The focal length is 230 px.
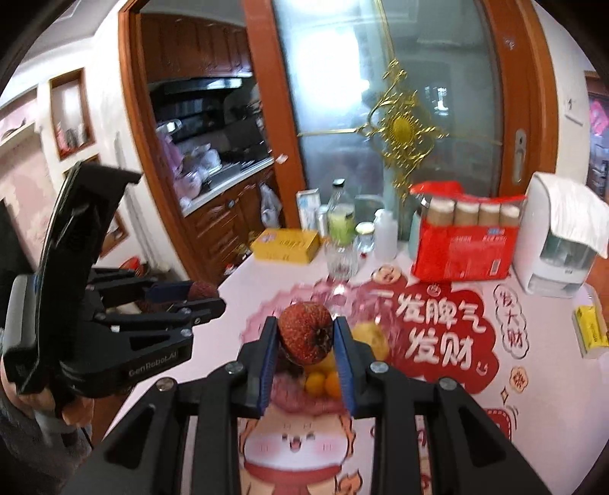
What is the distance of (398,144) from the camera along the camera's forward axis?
0.530 m

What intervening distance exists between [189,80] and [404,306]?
6.232ft

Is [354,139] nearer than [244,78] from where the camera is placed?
Yes

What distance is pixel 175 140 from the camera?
152.4 cm

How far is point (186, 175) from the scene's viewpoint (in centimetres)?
124.8

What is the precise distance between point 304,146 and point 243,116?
1810mm

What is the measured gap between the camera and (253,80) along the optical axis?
1744 mm

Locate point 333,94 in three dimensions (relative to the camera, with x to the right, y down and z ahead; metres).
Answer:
(0.079, -0.465, 0.521)

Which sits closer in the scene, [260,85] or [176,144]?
[260,85]

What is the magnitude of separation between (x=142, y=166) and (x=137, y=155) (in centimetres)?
6.8

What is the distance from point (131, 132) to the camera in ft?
2.607

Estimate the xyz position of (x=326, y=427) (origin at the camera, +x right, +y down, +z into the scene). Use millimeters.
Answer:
(33, 258, 295)

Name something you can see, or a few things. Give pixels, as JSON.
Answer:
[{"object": "pear", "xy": [371, 339]}]

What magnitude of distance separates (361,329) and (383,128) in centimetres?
51.3

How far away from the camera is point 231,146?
2082 millimetres

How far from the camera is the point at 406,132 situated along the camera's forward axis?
500 millimetres

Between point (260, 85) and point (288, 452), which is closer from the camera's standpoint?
point (288, 452)

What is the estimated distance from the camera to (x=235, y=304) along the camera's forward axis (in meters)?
0.557
